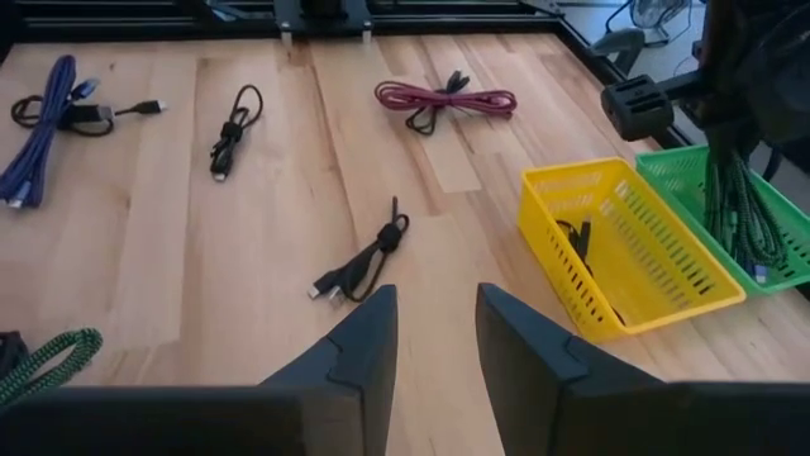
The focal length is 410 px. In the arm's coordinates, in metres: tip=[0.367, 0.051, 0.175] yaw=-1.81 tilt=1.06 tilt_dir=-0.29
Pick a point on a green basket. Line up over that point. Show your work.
Green basket: at (673, 169)
Spot straight below the gripper: (389, 455)
Error right in the image: about 0.275 m
Error up in the image: about 0.253 m
Image right, in the arm's axes = (cos(yaw), sin(yaw)) = (cos(-1.81), sin(-1.81)) = (-0.237, -0.972)
Image up, in the arm's axes = (-sin(yaw), cos(yaw)) = (0.972, -0.237)
Move = error right * image right + error up * image up = 0.275 * (-0.237, -0.972) + 0.253 * (0.972, -0.237) = (0.181, -0.327) m
New position = tip + move = (0.367, 0.051) + (0.181, -0.327) = (0.548, -0.276) m
Length of the move = sqrt(0.181^2 + (-0.327)^2) = 0.374 m
Lined up to begin with (within 0.02 m)? 0.374 >= 0.02, so no
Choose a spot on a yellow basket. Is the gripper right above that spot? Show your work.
Yellow basket: at (660, 283)
Spot straight below the gripper: (389, 455)
Error right in the image: about 0.227 m
Error up in the image: about 0.135 m
Image right, in the arm's axes = (cos(yaw), sin(yaw)) = (cos(-1.81), sin(-1.81)) = (-0.237, -0.972)
Image up, in the arm's axes = (-sin(yaw), cos(yaw)) = (0.972, -0.237)
Move = error right * image right + error up * image up = 0.227 * (-0.237, -0.972) + 0.135 * (0.972, -0.237) = (0.077, -0.253) m
New position = tip + move = (0.367, 0.051) + (0.077, -0.253) = (0.444, -0.202) m
Length of the move = sqrt(0.077^2 + (-0.253)^2) = 0.264 m
Lined up (within 0.02 m)? 0.264 >= 0.02, so no
